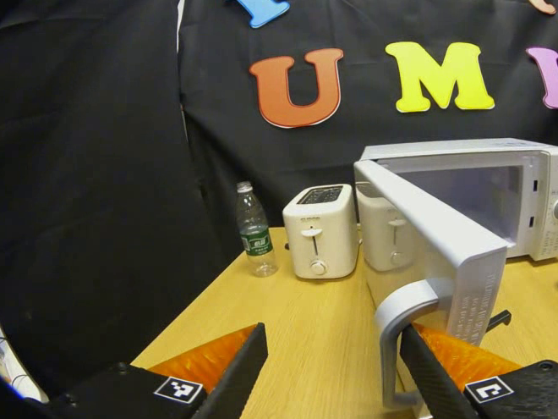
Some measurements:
- Need the closer of the wooden table seen at <309, 375> and the door handle seen at <394, 323> to the camera.
= door handle
- Taking 90 centimetres as the threshold, is the white toaster seen at <320, 230> beyond it from the camera? Return a boolean.
= False
- is the spot at pixel <472, 258> behind the spot at pixel <259, 381> depth-wise
Return a boolean.
= False
- Tell me the distance between the camera and the spot at pixel <458, 339>. (in cm) Number only.
= 9.4
- Give the 3D distance separating the door handle seen at <394, 323> and the white toaster seen at <320, 230>. (in cm) Number only.
= 33.2
